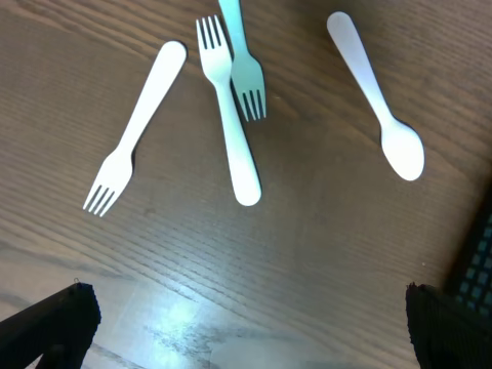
To reach the white spoon near (402, 145), the hand has to go right.
The white fork near (113, 178) lies to the gripper's left.
Along the tool axis, the white spoon near (402, 145) sits beyond the tool tip by 20.2 centimetres.
